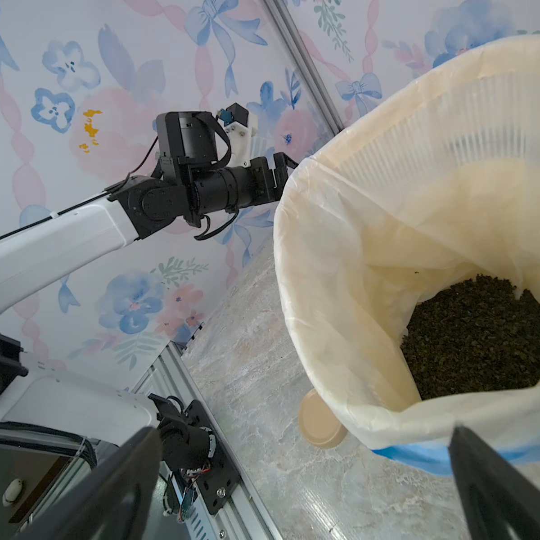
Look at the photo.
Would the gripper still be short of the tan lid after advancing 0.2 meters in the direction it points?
yes
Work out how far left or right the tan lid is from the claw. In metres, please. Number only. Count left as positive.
-0.015
